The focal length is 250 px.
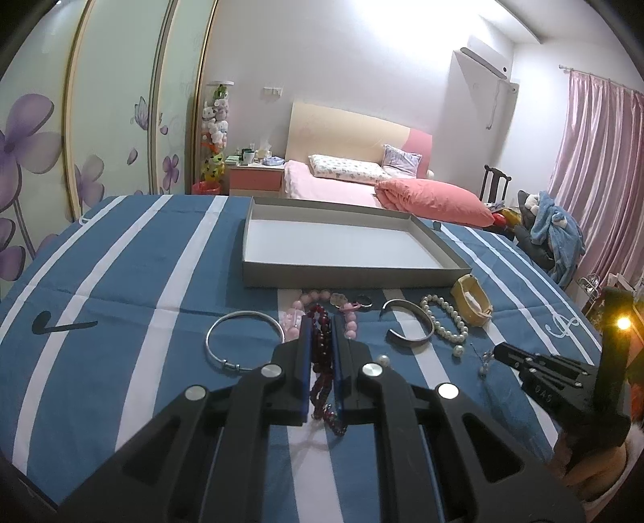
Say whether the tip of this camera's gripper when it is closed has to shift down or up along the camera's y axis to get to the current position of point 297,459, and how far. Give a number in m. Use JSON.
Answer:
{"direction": "down", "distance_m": 0.099}

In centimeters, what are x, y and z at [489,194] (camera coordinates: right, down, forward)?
(188.1, -76.3, 223.7)

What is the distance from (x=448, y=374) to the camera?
20.8cm

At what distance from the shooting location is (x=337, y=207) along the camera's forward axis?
1.490 feet

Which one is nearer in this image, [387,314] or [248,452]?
[248,452]

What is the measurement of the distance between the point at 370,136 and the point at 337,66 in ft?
2.536

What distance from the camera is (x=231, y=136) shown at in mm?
1943

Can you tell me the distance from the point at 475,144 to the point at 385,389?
130.07 inches

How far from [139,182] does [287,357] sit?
1.530 m

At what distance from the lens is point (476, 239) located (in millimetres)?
559

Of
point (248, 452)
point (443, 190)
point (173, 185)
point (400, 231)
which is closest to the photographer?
point (248, 452)

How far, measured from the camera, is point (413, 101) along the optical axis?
79.03 inches

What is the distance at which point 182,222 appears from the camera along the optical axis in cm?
36.6

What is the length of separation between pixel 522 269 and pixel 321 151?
2.011 m

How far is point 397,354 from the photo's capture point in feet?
0.737

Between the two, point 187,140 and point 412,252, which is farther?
point 187,140

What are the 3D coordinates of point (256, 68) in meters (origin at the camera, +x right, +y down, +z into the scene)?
(-0.570, -1.710, 1.632)

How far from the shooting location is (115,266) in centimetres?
24.2

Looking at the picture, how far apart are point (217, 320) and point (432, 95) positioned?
9.320 feet

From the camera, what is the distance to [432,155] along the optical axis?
2376mm

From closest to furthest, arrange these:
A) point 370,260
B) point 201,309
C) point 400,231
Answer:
point 201,309 < point 370,260 < point 400,231

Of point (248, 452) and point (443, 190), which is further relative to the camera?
point (443, 190)

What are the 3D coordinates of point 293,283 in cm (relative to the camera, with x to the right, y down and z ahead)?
(-3.2, 2.2, 27.4)

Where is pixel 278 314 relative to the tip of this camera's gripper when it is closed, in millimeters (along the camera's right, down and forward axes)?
(-43, 17, 115)

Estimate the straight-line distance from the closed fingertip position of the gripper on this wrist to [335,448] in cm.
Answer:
9.9

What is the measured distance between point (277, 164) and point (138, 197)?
5.418 feet

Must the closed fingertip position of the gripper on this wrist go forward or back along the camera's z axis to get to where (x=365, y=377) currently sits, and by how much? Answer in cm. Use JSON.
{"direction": "back", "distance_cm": 6.2}
